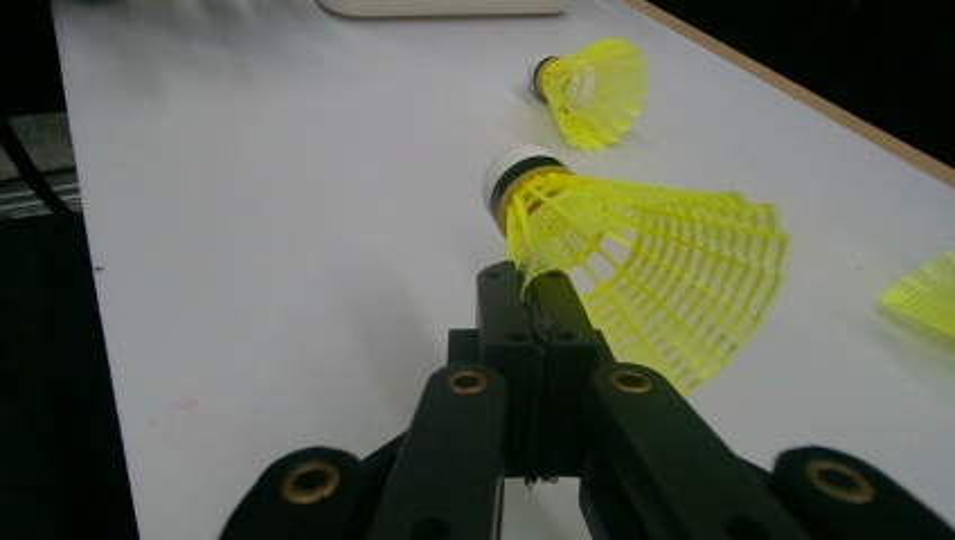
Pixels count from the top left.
- How far should the jaws open to grab the yellow shuttlecock @ (588, 84)? Spell it out.
- six centimetres
- how far away is the yellow shuttlecock @ (588, 84) from the camera in this shot
Spell it out.
- thirty-two centimetres
